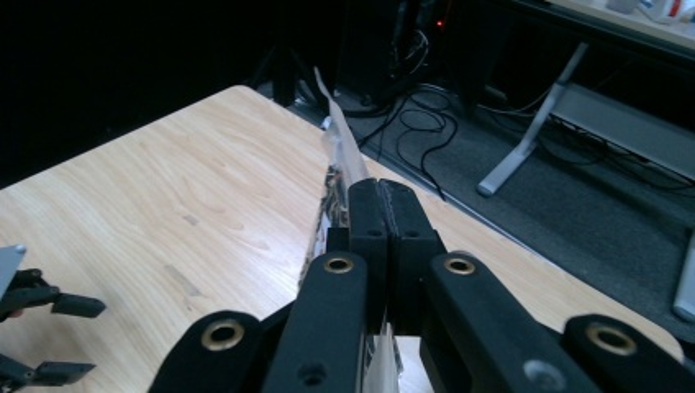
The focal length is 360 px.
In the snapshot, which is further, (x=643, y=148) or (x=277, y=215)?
(x=643, y=148)

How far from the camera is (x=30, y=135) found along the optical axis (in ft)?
3.37

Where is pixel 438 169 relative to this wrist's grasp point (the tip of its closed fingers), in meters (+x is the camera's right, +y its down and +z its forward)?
(0.382, -0.121, 1.408)

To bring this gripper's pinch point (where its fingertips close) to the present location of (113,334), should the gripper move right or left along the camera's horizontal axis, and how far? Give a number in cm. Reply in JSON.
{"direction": "left", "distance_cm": 25.3}

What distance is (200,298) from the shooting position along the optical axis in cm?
40.6

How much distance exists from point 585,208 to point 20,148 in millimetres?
1970

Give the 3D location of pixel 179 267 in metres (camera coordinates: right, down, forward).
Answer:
(-0.203, 0.087, 0.430)

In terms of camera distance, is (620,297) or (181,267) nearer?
(181,267)

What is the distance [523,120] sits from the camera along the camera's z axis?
71.07 inches

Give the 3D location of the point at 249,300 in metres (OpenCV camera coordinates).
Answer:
(-0.111, 0.120, 0.409)

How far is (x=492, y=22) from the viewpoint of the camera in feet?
4.50

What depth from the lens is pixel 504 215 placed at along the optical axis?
4.513 feet

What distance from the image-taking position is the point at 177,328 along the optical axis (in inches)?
15.00

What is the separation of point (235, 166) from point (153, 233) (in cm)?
15.5

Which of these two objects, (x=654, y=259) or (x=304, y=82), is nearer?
(x=654, y=259)

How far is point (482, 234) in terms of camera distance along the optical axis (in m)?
0.50

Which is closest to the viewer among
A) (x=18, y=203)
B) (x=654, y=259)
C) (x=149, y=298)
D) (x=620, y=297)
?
(x=149, y=298)

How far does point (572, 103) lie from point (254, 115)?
1.32m

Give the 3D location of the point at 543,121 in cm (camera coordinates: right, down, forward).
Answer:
(82.0, -31.1, 148.0)

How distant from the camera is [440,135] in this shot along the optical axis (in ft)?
5.53

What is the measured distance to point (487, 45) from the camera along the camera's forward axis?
1.42 meters

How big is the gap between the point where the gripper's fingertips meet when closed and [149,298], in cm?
38.6

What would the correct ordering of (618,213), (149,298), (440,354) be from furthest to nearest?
(618,213) → (149,298) → (440,354)

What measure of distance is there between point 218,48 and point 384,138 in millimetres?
780

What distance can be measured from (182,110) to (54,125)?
2.392 feet

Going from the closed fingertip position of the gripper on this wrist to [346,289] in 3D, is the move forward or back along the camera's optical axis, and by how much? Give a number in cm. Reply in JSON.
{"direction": "back", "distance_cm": 4.7}

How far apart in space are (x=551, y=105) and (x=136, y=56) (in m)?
1.53
